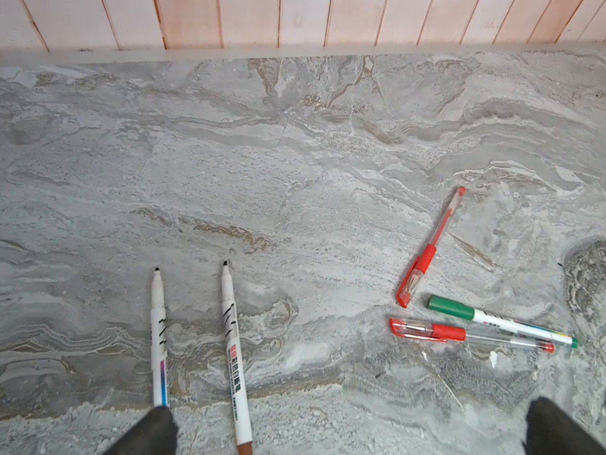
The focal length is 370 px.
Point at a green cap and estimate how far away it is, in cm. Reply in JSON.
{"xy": [438, 304], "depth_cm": 31.7}
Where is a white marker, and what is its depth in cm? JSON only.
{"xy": [239, 397], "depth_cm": 25.4}
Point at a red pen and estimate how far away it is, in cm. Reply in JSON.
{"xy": [420, 265], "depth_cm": 33.5}
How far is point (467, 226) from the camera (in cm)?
37.9
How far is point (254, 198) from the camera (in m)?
0.345
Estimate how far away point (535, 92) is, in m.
0.521
